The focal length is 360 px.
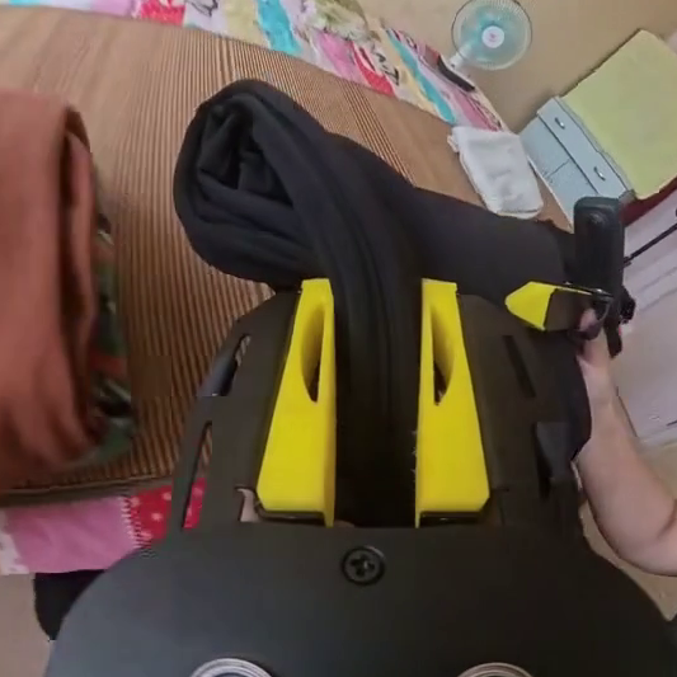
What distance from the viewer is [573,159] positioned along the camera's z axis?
6.660ft

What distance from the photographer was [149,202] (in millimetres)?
430

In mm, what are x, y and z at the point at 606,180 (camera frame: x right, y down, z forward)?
(1851, -1046, 1869)

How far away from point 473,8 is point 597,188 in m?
1.515

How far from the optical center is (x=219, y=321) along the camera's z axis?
0.420 m

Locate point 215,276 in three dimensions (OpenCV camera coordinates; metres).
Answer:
(-0.158, -0.075, 0.440)

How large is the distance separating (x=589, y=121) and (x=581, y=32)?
0.695 meters

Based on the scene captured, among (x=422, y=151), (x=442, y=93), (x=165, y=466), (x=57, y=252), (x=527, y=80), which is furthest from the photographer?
(x=527, y=80)

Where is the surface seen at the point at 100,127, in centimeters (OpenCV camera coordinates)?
(-37.6, -30.3, 42.3)

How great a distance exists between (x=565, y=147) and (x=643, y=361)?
1806 millimetres

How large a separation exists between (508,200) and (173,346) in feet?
3.373

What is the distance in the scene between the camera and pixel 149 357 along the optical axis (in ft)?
1.194

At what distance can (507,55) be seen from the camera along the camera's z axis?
1.310m

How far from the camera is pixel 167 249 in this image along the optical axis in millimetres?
420

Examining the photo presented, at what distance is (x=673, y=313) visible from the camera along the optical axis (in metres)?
1.958

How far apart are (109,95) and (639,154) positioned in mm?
2936

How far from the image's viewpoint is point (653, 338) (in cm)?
211.8

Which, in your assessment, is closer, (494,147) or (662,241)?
(494,147)

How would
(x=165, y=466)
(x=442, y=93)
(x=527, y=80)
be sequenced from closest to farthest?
(x=165, y=466) → (x=442, y=93) → (x=527, y=80)

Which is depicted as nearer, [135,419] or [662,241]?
[135,419]

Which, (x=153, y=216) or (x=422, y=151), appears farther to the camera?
(x=422, y=151)

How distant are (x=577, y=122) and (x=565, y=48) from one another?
567mm

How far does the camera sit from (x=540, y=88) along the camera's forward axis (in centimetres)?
197.7
